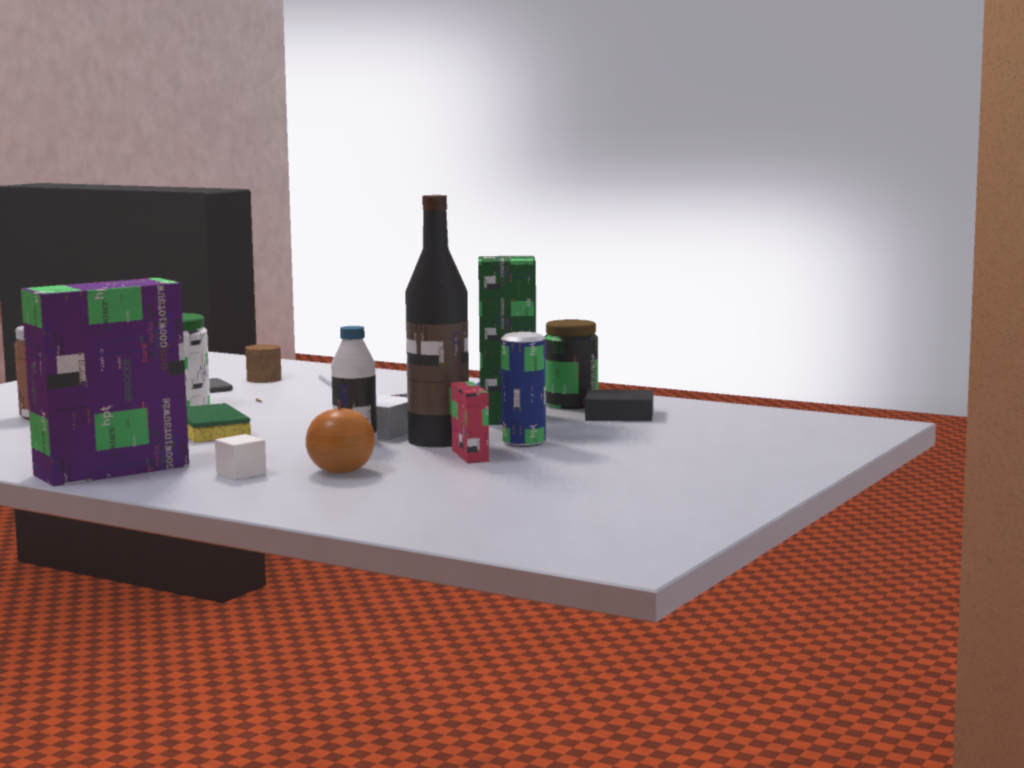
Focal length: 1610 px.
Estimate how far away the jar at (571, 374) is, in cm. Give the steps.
Actual span: about 12.0 cm
Edge pixels: (571, 319), (571, 408)
Span in the image = 408 - 319 = 89 px
Depth = focal length * actual span / span in the image = 1610 * 12.0 / 89 = 217.1 cm
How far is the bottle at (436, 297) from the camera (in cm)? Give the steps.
Actual span: about 30.2 cm
Edge pixels: (434, 195), (439, 447)
Span in the image = sqrt((439 - 434)^2 + (447 - 195)^2) = 252 px
Depth = focal length * actual span / span in the image = 1610 * 30.2 / 252 = 192.9 cm
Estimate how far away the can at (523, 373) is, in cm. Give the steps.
Actual span: about 13.8 cm
Edge pixels: (523, 332), (524, 446)
Span in the image = sqrt((524 - 523)^2 + (446 - 332)^2) = 114 px
Depth = focal length * actual span / span in the image = 1610 * 13.8 / 114 = 194.9 cm
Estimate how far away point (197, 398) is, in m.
2.160
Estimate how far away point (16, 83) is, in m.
5.487
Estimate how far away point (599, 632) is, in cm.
383.1
